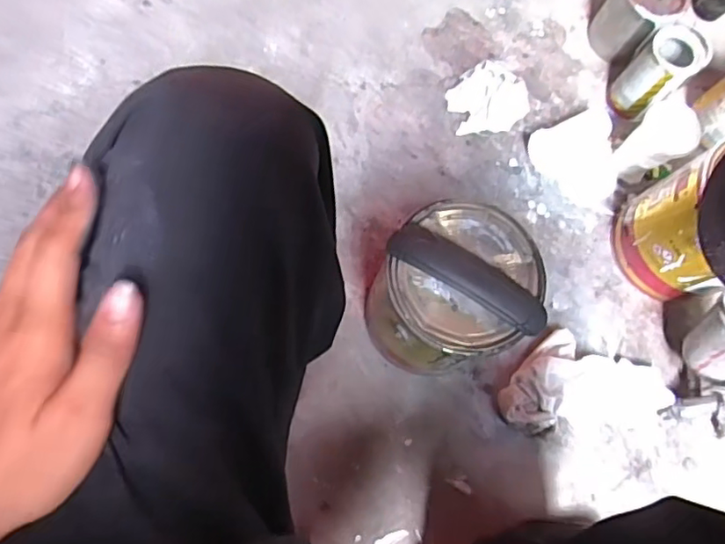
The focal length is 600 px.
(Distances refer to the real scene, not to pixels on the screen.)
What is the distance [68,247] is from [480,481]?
24.76 inches

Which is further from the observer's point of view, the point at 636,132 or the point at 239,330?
the point at 636,132

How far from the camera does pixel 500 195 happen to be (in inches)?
34.48

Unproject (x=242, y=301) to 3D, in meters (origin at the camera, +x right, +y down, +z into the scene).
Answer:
(-0.062, 0.015, 0.305)

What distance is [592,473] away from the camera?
79.2cm

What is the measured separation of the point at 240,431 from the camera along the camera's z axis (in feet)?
1.065

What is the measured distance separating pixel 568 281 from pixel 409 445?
1.074 feet

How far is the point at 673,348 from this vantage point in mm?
853

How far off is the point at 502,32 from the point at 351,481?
2.345 feet

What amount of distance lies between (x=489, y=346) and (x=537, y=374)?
0.213m

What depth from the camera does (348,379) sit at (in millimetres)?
766

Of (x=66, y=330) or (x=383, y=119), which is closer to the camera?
(x=66, y=330)

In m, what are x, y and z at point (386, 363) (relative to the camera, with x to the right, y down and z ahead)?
(0.031, 0.119, 0.785)

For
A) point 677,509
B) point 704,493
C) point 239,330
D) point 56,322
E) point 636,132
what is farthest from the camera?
point 636,132

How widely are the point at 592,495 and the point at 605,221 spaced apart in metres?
0.388

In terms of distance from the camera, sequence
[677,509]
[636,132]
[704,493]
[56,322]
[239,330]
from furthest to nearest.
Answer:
1. [636,132]
2. [704,493]
3. [677,509]
4. [239,330]
5. [56,322]

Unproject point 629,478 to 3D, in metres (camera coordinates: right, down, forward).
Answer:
(0.352, 0.272, 0.797)

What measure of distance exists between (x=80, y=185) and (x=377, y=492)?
1.903ft

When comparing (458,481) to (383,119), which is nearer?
(458,481)

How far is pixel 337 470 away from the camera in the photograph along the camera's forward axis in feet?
2.444

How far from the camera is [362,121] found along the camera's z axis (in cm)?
88.3

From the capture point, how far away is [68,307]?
0.922 feet

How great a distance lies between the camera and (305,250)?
331 millimetres
